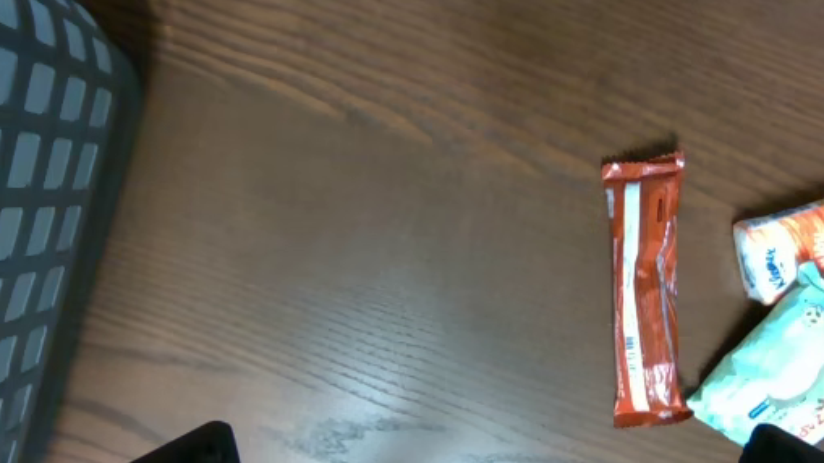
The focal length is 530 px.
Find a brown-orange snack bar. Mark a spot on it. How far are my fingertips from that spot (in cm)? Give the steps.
Where the fingertips would meet: at (481, 453), depth ≈ 9.5 cm
Brown-orange snack bar: at (640, 183), depth ≈ 33.7 cm
Forward = object depth - fingertip depth = 33.7 - 9.5 = 24.2 cm
Right of the fingertips ≈ 9.9 cm
Down from the fingertips ≈ -8.7 cm
Distance = √(forward² + right² + down²) = √(24.2² + 9.9² + (-8.7)²) = 27.6 cm
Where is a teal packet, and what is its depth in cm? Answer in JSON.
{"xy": [784, 384], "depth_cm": 32.5}
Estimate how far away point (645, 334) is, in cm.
34.5
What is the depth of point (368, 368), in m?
0.359
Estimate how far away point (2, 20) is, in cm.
21.7
